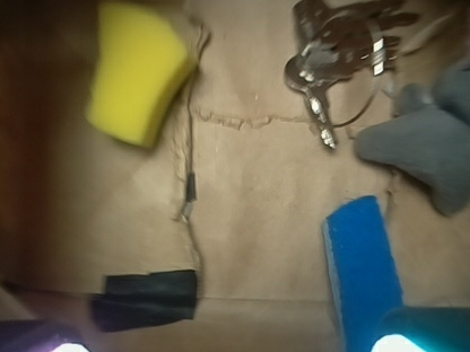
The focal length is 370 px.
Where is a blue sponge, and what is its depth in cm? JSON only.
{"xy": [363, 271], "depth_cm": 16.1}
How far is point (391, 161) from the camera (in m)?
0.166
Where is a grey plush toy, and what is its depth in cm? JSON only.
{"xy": [435, 141], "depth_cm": 15.1}
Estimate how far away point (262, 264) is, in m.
0.188
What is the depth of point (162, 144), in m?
0.183
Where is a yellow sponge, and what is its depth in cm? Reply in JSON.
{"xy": [147, 62], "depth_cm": 15.2}
